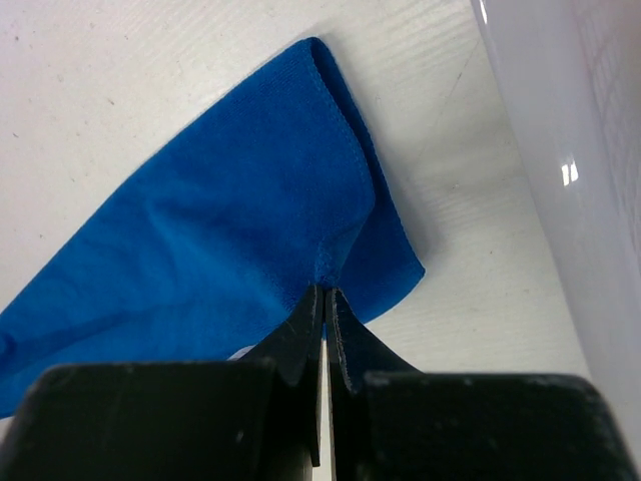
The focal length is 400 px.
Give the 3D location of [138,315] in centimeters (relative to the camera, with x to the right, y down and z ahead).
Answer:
(-15.7, 5.6, 32.4)

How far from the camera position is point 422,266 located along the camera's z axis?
0.211 meters

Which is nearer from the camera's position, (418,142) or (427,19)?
(427,19)

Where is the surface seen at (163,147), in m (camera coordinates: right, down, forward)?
(-0.099, -0.060, 0.236)

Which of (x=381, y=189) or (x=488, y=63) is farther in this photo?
(x=381, y=189)

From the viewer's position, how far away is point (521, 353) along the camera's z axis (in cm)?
21.8

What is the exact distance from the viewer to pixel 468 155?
0.179 metres

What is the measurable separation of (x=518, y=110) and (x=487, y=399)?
0.535 ft

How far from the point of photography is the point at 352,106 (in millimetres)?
187

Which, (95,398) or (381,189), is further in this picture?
(381,189)

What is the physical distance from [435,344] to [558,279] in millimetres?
79

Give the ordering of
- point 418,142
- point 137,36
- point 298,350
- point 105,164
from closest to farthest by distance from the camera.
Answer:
1. point 298,350
2. point 418,142
3. point 137,36
4. point 105,164

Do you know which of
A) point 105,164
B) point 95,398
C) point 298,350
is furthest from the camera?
point 105,164

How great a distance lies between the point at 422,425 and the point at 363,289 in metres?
0.197

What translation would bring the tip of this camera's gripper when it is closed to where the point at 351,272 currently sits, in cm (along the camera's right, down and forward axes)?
(1.4, -0.4, 7.5)

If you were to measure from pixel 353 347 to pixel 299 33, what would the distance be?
0.154 meters

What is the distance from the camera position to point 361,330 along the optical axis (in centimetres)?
9.8

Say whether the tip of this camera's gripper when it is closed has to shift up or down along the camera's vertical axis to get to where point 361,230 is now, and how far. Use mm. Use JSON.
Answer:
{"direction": "up", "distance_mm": 26}

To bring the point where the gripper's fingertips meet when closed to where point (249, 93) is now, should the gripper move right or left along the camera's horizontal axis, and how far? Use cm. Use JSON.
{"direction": "left", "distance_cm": 3.9}

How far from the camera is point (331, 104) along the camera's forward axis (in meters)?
0.188

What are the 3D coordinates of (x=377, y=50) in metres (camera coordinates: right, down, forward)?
(0.021, -0.086, 0.172)

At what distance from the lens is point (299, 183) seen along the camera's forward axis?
215 mm

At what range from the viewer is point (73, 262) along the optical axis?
324mm

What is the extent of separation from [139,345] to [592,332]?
0.324 m

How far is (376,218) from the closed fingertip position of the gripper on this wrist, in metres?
0.072

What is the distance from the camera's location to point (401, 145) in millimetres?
188
